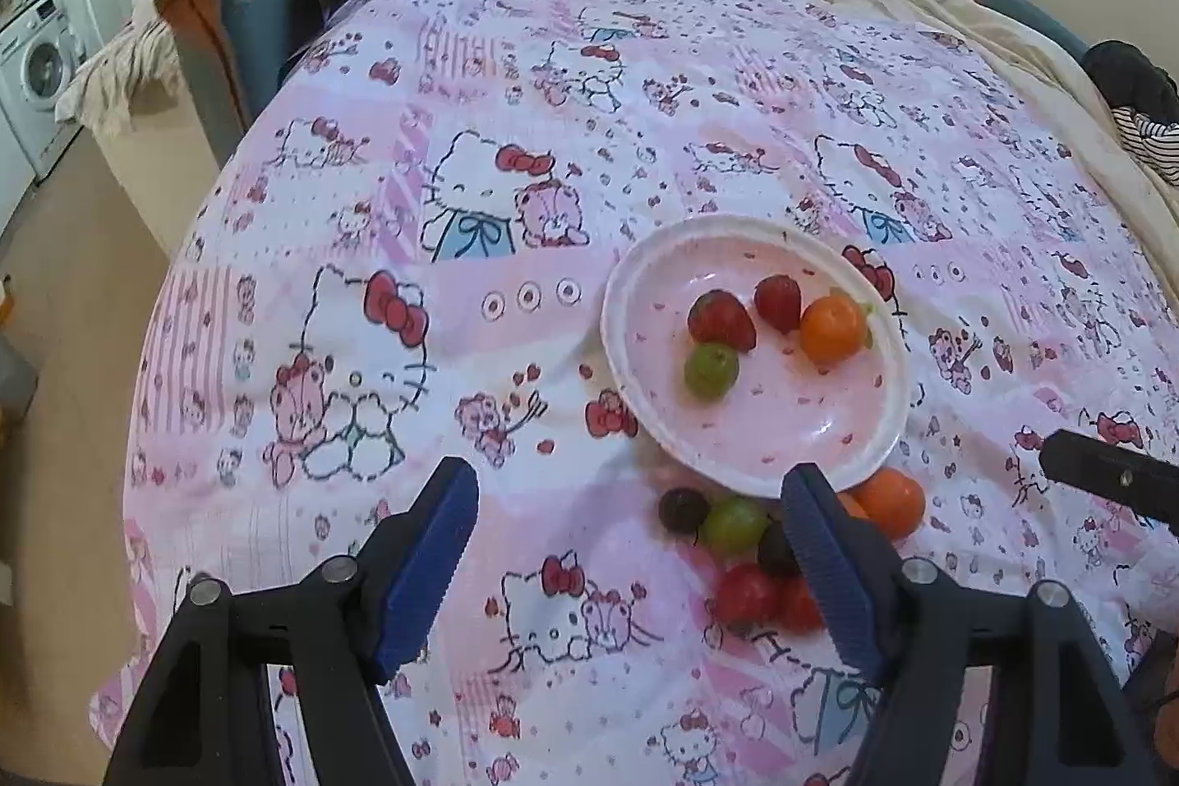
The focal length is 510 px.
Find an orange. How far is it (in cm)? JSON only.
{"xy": [832, 328], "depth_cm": 29.4}
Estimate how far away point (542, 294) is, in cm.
29.4
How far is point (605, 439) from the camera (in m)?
0.250
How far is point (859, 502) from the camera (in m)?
0.240
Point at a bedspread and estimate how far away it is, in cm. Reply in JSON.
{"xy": [461, 221], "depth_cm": 30.9}
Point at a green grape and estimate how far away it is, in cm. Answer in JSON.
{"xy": [711, 370], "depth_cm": 27.3}
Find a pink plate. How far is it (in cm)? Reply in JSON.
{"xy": [831, 418], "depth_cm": 29.2}
